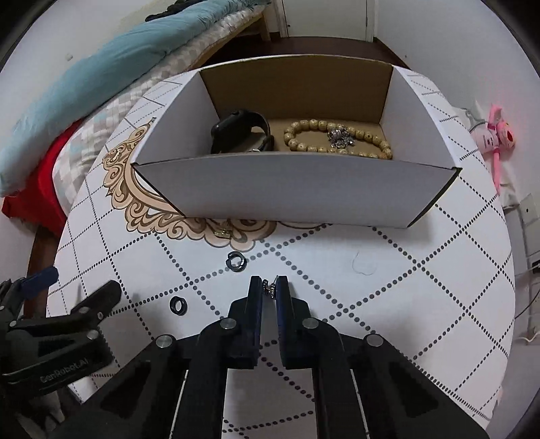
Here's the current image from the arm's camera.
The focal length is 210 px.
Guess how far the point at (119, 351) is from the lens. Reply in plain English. In this image, the depth of the point at (119, 351) is roughly 12.2 centimeters.
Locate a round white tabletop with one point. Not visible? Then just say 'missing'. (388, 287)
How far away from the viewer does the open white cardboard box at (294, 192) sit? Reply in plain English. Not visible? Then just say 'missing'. The camera is separated from the open white cardboard box at (294, 192) by 11.0 centimeters.
